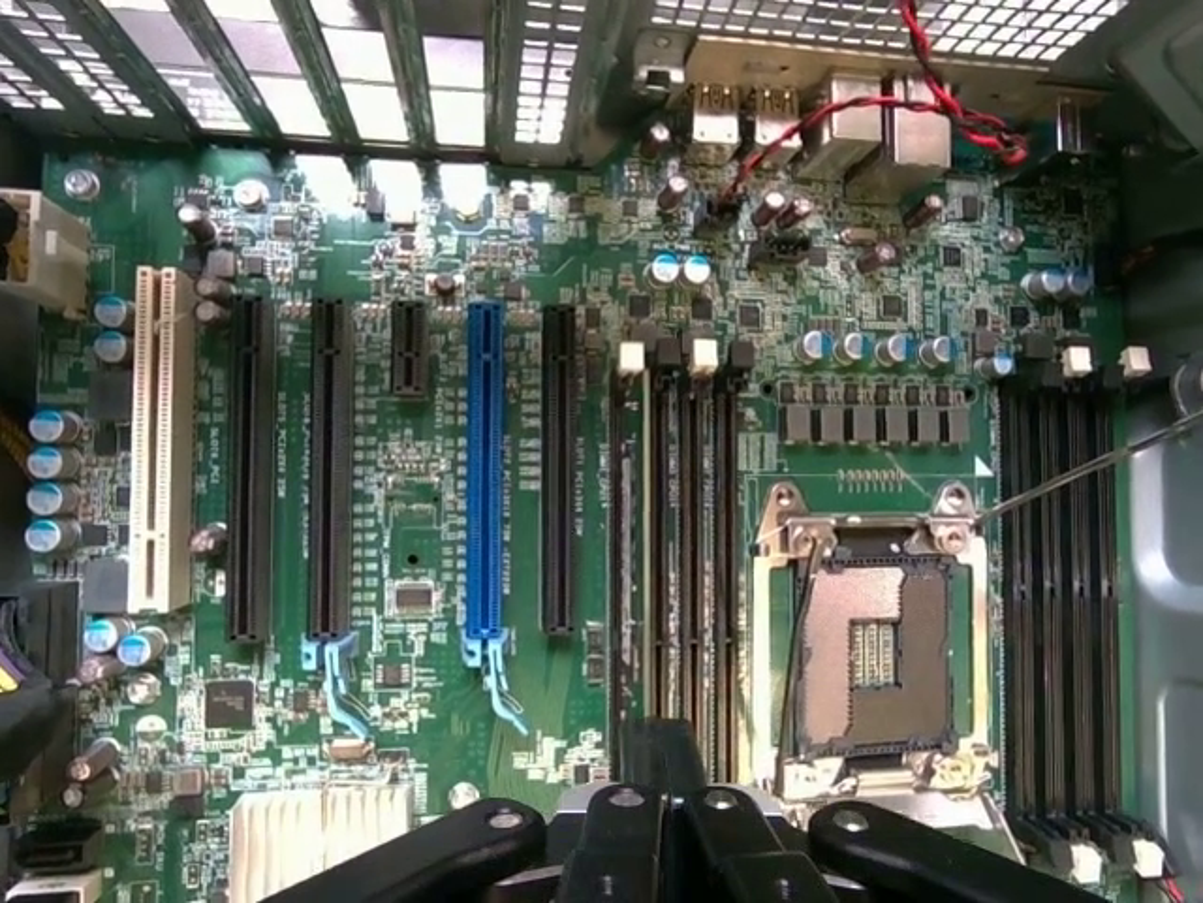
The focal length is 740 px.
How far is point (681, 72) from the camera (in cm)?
19.3
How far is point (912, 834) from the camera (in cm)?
8.9
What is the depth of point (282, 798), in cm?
19.2
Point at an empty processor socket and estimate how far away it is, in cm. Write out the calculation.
Pixel: (873, 649)
Edges: (876, 565), (876, 753)
Apparent span = 753 - 565 = 188 px
True span ≈ 5.6 cm
Depth = focal length * true span / apparent span = 740 * 5.6 / 188 = 22.0 cm
